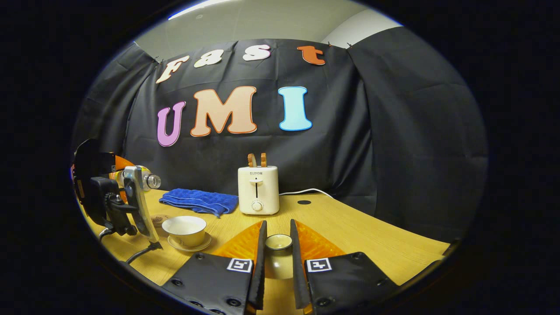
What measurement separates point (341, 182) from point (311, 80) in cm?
72.9

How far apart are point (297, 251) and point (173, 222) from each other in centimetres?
26.0

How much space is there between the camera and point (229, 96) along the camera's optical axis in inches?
28.38

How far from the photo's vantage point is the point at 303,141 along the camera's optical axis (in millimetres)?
707

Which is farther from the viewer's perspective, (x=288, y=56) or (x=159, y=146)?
(x=288, y=56)

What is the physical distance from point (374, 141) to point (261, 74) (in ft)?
2.700

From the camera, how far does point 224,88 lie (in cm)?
72.1

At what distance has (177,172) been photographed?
0.690 meters

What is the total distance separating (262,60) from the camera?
766 mm

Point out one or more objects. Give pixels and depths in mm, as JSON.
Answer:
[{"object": "cup", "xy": [184, 229], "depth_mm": 194}, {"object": "toaster", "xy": [258, 190], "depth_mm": 417}, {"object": "lid", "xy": [278, 242], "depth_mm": 110}]

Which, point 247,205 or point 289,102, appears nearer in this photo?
point 247,205

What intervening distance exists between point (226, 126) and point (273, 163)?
350mm

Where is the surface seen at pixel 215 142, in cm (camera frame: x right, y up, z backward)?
(-35.9, 11.4, -71.6)

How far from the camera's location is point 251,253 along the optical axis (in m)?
0.077

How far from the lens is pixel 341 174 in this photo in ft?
2.233

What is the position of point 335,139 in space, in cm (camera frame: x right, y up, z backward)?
(27.9, 12.1, -67.8)

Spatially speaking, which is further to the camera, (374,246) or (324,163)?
(324,163)

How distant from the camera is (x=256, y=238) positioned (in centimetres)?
10.3
